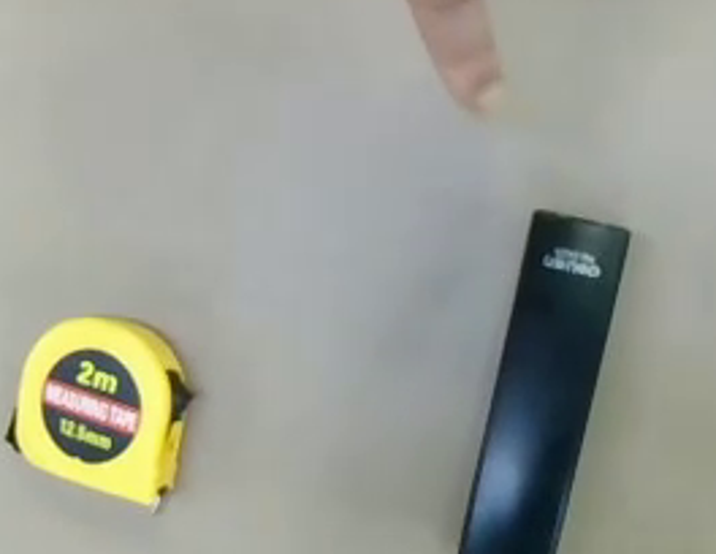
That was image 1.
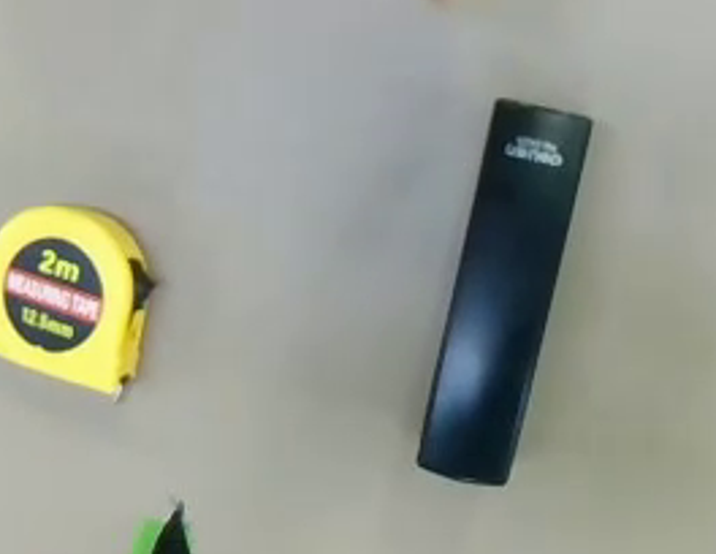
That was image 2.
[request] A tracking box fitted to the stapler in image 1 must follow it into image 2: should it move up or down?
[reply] up
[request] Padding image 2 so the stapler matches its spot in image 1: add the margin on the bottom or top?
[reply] top
